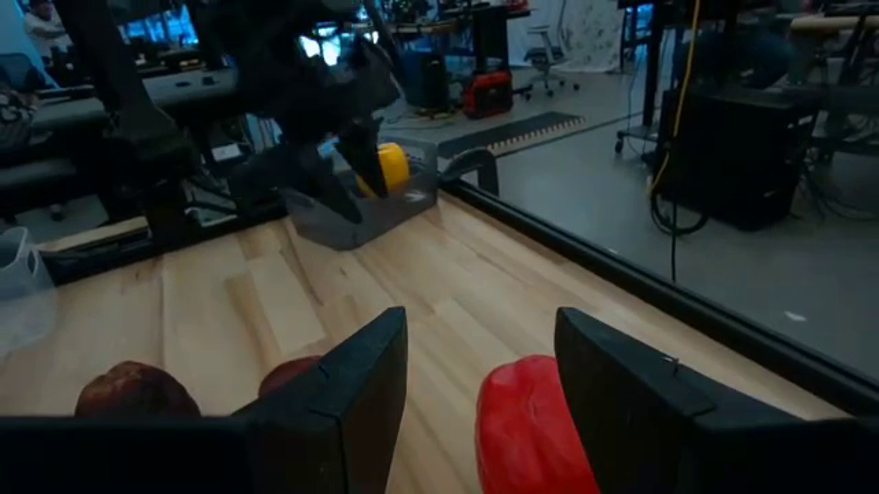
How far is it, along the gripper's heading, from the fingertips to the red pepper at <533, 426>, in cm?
About 8.3cm
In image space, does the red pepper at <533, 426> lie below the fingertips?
Yes
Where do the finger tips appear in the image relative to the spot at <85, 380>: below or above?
Above
